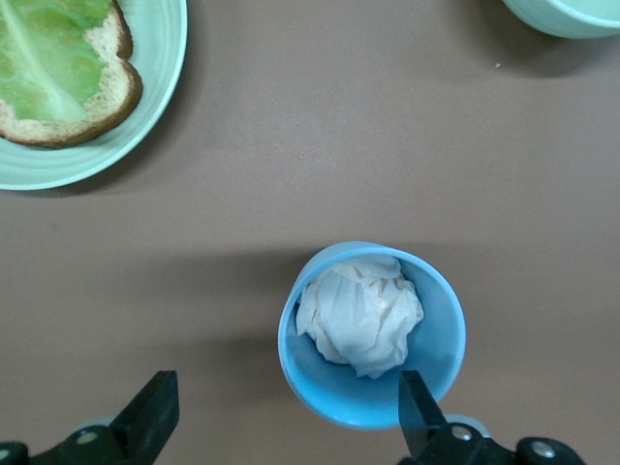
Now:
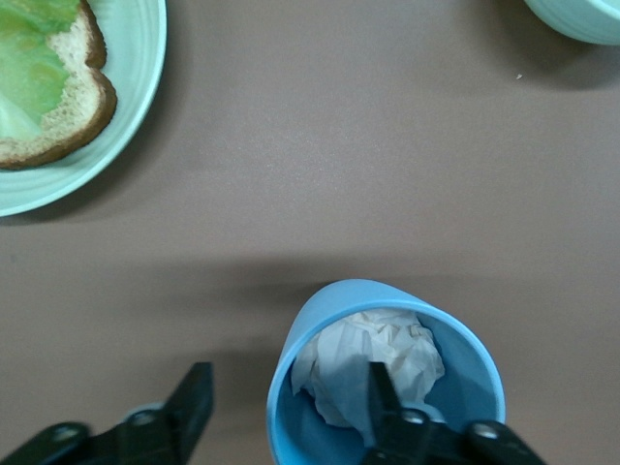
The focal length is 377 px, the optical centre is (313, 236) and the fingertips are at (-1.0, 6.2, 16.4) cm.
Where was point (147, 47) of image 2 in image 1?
[169, 39]
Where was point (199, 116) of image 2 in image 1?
[214, 101]
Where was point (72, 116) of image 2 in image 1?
[105, 101]
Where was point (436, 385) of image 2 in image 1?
[416, 327]
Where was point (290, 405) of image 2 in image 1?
[296, 345]
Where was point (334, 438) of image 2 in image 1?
[333, 371]
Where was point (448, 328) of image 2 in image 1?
[426, 278]
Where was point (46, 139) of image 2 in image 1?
[83, 122]
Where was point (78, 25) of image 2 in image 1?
[110, 21]
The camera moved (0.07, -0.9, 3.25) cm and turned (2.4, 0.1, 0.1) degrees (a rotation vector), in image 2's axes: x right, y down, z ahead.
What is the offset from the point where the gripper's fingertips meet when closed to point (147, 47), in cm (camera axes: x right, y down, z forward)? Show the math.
In image 1: (169, 39)
Lens distortion: small
Corrected for the turn = (169, 39) rotated by (-2.4, -0.1, -0.1) degrees = (171, 59)
Disparity in x = 171 - 147 = 24 px
Pixels from centre = 171 - 313 = -142 px
Depth = (focal length × move right - pixels from centre × move ahead) / disparity = (377 × 0.07 - (-142) × 3.25) / 24 = (26.39 - (-461.5)) / 24 = 487.89 / 24 = 20.3 cm
Right of the camera = (x - centre x) × depth / focal length = (147 - 313) × 20.3 / 377 = -8.9 cm
Down from the camera = (y - centre y) × depth / focal length = (47 - 236) × 20.3 / 377 = -10.2 cm
From the fingertips = (right, down, depth) - fingertips = (-8.9, -10.2, 20.3) - (-1.0, 6.2, 16.4) = (-7.9, -16.4, 3.9) cm
Between the fingers? no
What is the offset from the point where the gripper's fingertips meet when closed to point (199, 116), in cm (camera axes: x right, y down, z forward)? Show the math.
In image 1: (214, 101)
Lens distortion: small, but there's too little parallax to triangulate reliably
Depth ≈ 21.3 cm
Right of the camera = (x - centre x) × depth / focal length = (199 - 313) × 21.3 / 377 = -6.4 cm
Down from the camera = (y - centre y) × depth / focal length = (116 - 236) × 21.3 / 377 = -6.8 cm
From the fingertips = (right, down, depth) - fingertips = (-6.4, -6.8, 21.3) - (-1.0, 6.2, 16.4) = (-5.4, -13.0, 4.9) cm
Between the fingers? no
